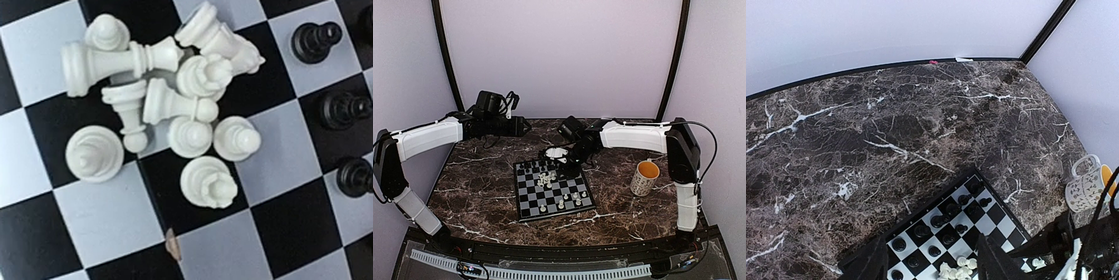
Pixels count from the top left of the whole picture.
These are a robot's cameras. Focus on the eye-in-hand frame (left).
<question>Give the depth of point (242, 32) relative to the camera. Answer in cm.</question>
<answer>It's roughly 15.6cm from the lens.</answer>
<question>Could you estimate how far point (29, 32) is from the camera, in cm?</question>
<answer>14.6cm or so.</answer>
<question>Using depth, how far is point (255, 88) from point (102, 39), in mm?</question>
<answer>Around 60mm.</answer>
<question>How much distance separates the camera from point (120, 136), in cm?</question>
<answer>Approximately 15.1cm.</answer>
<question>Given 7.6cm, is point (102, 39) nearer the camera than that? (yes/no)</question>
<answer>no</answer>
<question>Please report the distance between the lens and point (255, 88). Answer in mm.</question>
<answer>The camera is 157mm from point (255, 88).</answer>
